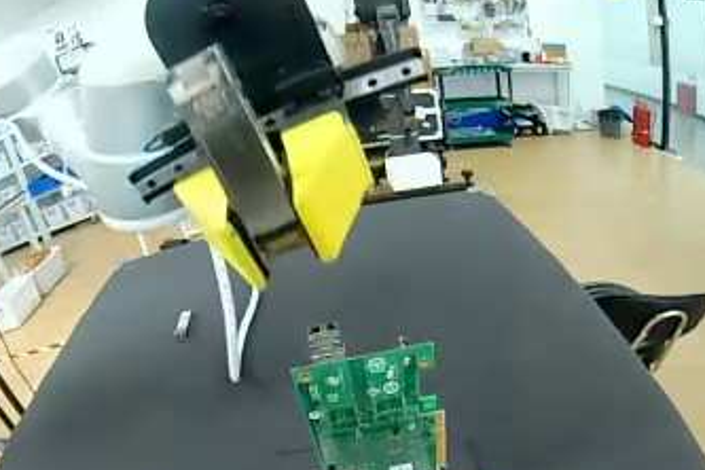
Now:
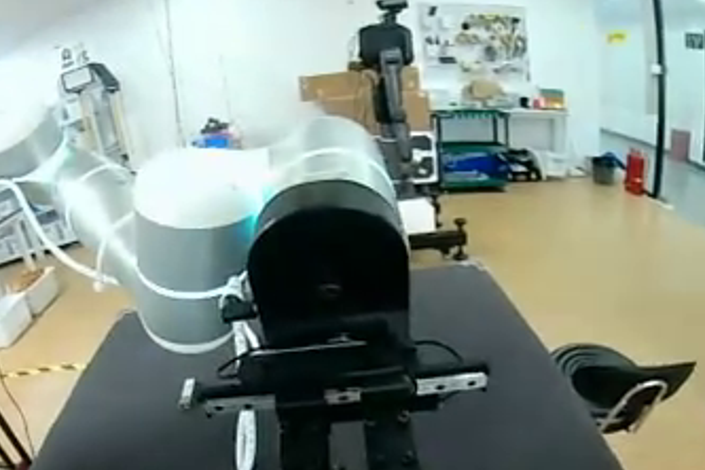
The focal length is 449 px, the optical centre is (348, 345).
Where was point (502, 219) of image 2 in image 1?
[510, 172]
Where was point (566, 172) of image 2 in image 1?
[572, 126]
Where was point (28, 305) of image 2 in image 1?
[36, 286]
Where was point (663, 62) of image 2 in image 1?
[665, 14]
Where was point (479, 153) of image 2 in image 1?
[483, 109]
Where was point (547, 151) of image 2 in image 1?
[552, 105]
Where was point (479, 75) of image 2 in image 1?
[479, 31]
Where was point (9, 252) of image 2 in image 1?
[15, 238]
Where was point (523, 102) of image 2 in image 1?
[526, 57]
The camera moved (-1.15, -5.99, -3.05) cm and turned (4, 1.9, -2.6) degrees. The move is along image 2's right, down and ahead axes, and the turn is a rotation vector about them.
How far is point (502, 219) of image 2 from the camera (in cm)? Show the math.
Match in image 1: (510, 172)
Lens distortion: too large to triangulate
Depth by eye ≈ 292.3 cm
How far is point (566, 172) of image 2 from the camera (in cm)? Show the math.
Match in image 1: (572, 126)
Lens distortion: too large to triangulate
Depth by eye ≈ 370.7 cm
